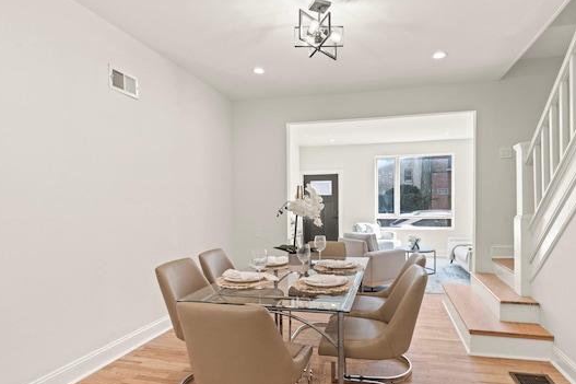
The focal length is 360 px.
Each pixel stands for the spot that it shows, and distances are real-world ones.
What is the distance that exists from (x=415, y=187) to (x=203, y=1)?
6819mm

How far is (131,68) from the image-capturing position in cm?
325

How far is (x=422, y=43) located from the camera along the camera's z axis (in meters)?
3.24

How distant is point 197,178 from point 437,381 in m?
3.15

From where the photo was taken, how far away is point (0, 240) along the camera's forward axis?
218 centimetres

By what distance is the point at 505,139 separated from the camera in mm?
4042

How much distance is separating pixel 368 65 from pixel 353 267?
2.27 metres

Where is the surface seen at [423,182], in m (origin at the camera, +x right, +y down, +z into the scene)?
(3.21, -0.23, 8.25)

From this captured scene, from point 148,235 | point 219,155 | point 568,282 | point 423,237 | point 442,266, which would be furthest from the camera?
point 423,237

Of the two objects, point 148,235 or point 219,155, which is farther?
point 219,155

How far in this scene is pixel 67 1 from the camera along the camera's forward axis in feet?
8.72

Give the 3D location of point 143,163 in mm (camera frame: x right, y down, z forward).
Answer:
(-1316, -256, 3361)

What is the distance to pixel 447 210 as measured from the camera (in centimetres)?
808

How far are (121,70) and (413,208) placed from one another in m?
6.91

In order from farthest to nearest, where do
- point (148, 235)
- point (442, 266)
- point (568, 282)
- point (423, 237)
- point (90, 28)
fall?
point (423, 237), point (442, 266), point (148, 235), point (90, 28), point (568, 282)

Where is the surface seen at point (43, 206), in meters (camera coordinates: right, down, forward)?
(-1.60, 0.10, 2.43)

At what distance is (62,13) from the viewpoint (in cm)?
262

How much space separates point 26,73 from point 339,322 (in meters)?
2.44

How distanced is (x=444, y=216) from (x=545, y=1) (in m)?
6.10

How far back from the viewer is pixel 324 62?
3696 mm

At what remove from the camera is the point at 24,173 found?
232 centimetres

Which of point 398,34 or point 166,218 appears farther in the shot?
point 166,218

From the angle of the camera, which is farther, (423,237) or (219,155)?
(423,237)
